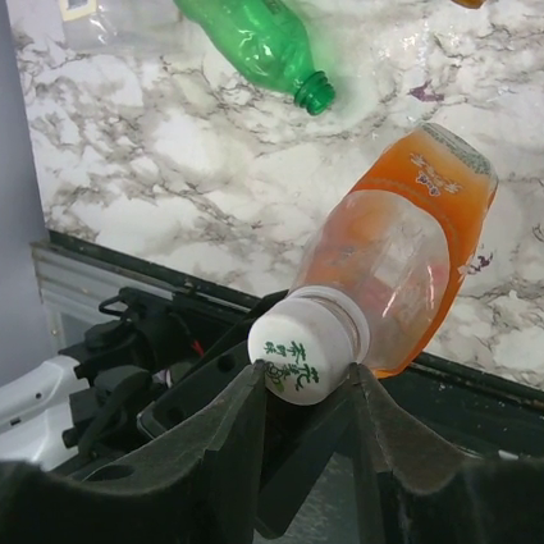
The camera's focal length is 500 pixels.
(1) After applying np.flipud to the image, which would appear lower, the slim green bottle at (x=259, y=35) or the orange bottle at (x=382, y=272)?
Solution: The slim green bottle
(2) A robot computes the horizontal offset from the orange bottle at (x=382, y=272) to the slim green bottle at (x=259, y=35) in image pixels, with x increasing rightward. Is that offset positive or negative?
Solution: Negative
(3) In a mirror-image copy of the picture, is the orange bottle at (x=382, y=272) farther left than the slim green bottle at (x=259, y=35)?
Solution: Yes
